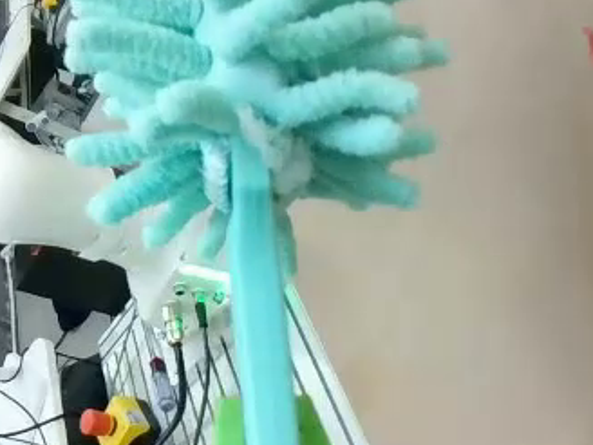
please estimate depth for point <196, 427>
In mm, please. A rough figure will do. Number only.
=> 808
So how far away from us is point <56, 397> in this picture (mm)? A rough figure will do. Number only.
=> 924
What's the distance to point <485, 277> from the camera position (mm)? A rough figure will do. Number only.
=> 423
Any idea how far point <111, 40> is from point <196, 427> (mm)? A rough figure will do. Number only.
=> 746
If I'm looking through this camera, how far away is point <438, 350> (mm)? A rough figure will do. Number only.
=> 432
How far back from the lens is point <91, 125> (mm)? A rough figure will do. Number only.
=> 2150
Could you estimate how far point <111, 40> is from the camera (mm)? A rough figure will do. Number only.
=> 132
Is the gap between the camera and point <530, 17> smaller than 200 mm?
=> no
